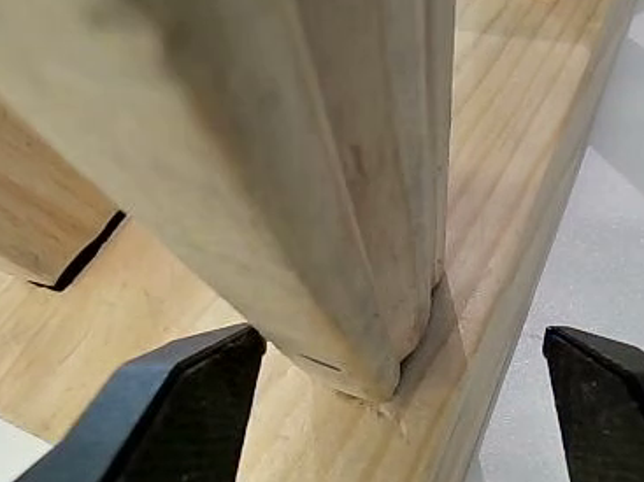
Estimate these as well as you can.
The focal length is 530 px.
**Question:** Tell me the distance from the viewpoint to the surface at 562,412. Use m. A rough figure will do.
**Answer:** roughly 0.08 m

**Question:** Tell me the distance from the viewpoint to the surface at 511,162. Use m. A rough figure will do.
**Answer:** roughly 0.14 m

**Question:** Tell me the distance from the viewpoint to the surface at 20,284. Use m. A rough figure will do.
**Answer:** roughly 0.16 m

